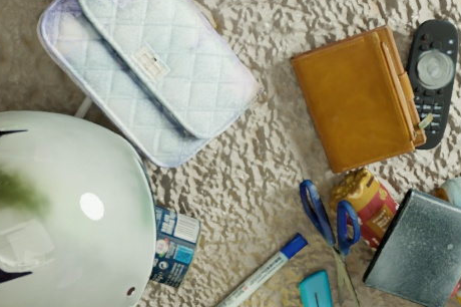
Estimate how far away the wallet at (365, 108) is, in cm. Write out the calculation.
Opposite edges: (339, 40), (381, 161)
Actual span across the line of sight ≈ 13.0 cm
Span in pixels = √((381 - 339)² + (161 - 40)²) = 128 px
Focal length ≈ 920 px
Depth = focal length × actual span / span in pixels = 920 × 13.0 / 128 = 93.4 cm
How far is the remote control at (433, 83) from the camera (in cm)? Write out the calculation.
Opposite edges: (439, 19), (418, 148)
Actual span across the line of sight ≈ 13.6 cm
Span in pixels = √((439 - 418)² + (148 - 19)²) = 131 px
Depth = focal length × actual span / span in pixels = 920 × 13.6 / 131 = 95.5 cm
